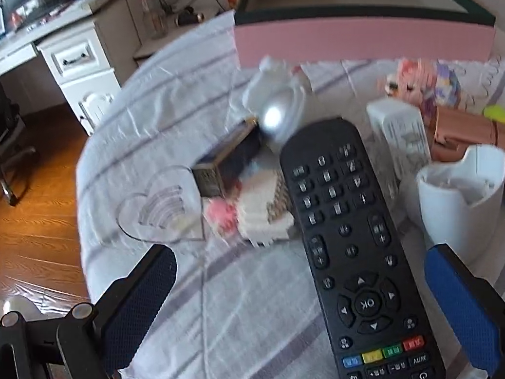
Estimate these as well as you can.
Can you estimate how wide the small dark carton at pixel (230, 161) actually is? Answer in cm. The small dark carton at pixel (230, 161) has a width of 2.4cm.
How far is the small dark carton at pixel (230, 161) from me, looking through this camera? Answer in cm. In this image, the depth of the small dark carton at pixel (230, 161) is roughly 17.8cm.
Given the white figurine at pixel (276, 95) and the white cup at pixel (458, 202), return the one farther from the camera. Between the white figurine at pixel (276, 95) and the white cup at pixel (458, 202), the more distant from the lens is the white figurine.
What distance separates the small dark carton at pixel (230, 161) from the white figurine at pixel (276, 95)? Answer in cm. The vector from the small dark carton at pixel (230, 161) to the white figurine at pixel (276, 95) has a length of 5.7cm.
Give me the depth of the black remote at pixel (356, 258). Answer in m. From the viewpoint of this photo, the black remote at pixel (356, 258) is 0.126m away.
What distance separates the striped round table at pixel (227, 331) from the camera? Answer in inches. The z-distance from the camera to the striped round table at pixel (227, 331) is 5.0in.
